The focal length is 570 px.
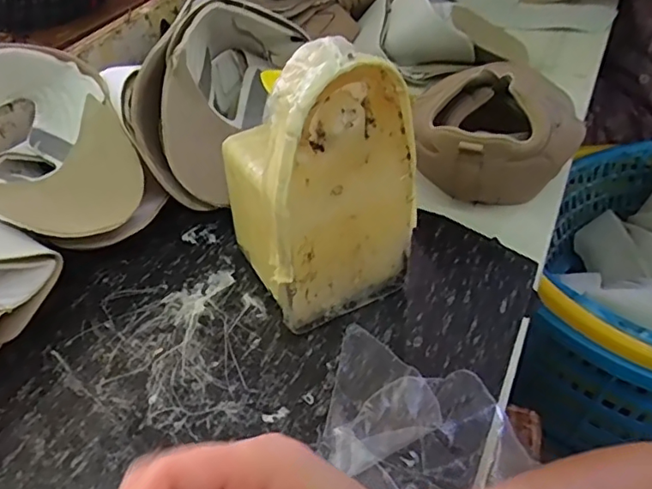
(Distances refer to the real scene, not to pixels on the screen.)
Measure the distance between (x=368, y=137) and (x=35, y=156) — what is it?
33.7cm

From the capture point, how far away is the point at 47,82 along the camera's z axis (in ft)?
1.72

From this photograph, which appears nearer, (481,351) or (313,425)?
(313,425)

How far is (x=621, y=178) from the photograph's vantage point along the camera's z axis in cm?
88.4

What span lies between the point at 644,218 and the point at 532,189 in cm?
36.0

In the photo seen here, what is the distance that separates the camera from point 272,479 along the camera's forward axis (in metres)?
0.20

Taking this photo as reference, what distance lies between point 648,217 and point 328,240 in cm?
58.8

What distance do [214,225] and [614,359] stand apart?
46.6 cm

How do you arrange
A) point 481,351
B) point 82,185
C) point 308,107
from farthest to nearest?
point 82,185 → point 481,351 → point 308,107

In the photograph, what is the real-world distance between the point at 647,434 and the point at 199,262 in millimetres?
601

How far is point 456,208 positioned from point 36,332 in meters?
0.39

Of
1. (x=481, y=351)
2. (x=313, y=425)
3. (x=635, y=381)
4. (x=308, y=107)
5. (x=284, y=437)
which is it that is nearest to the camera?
(x=284, y=437)

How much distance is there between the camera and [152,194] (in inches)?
19.68

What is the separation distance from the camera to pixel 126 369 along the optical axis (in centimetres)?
41.7

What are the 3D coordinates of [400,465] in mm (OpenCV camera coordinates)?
(47, 142, 368)

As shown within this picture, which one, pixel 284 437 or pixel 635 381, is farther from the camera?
pixel 635 381

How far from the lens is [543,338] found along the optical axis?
0.72 m

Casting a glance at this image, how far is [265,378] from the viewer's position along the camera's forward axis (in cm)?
41.4

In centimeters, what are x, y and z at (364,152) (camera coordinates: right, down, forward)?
(2.5, -6.2, 38.3)

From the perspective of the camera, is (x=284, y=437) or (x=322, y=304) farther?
(x=322, y=304)

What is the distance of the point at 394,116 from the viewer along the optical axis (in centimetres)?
36.6

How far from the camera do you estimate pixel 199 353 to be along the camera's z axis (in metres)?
0.43

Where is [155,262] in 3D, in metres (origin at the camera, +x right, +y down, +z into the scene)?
(-0.152, 0.017, 0.497)
